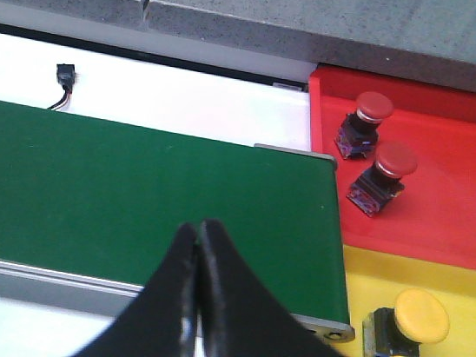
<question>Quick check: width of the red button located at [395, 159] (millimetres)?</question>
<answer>approx. 36 mm</answer>
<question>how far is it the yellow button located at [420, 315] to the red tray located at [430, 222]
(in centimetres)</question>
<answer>approx. 17.2 cm</answer>
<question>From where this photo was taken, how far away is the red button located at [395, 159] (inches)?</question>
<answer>approx. 15.7 in</answer>
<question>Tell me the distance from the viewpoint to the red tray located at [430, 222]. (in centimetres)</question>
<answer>approx. 44.8 cm</answer>
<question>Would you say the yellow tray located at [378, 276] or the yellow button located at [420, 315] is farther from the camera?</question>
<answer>the yellow tray</answer>
